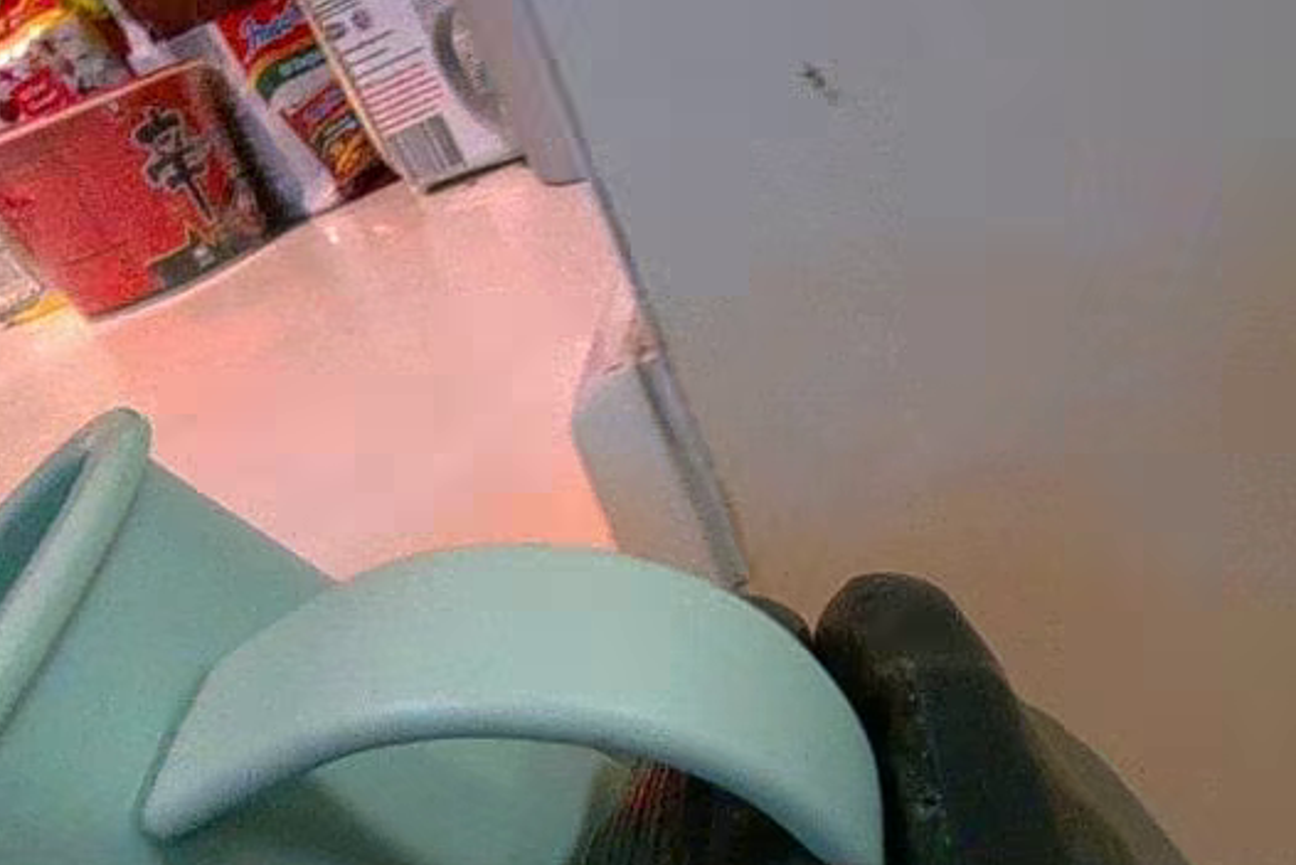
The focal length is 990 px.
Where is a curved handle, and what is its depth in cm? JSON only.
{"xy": [604, 651], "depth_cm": 6.1}
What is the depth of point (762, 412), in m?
0.123
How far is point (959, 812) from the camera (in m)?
0.061
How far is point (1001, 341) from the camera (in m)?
0.114
